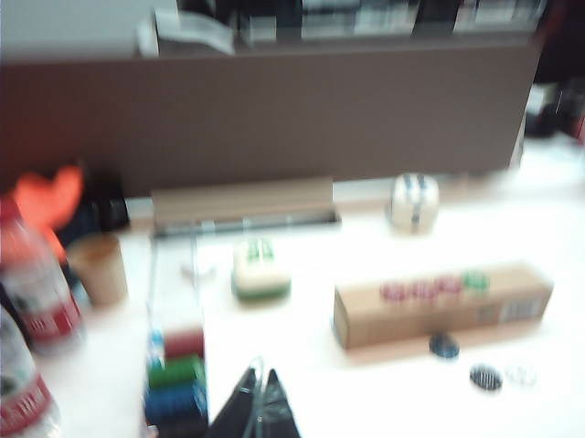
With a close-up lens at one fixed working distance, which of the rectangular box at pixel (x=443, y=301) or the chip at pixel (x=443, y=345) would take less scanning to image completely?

the chip

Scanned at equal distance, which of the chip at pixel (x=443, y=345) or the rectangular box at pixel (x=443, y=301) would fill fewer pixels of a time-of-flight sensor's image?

the chip

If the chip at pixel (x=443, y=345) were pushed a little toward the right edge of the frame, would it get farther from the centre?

yes

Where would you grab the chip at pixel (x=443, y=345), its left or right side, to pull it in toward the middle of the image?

left

